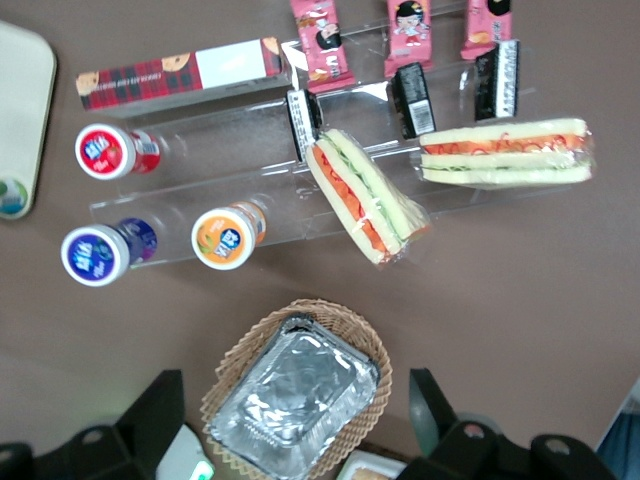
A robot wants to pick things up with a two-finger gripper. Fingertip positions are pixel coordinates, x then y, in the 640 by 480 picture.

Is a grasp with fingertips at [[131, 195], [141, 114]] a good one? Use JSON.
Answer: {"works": true}

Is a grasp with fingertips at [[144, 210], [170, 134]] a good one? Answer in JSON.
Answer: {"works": false, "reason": "misses"}

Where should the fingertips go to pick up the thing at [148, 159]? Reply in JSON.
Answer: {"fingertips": [[115, 117], [119, 187]]}

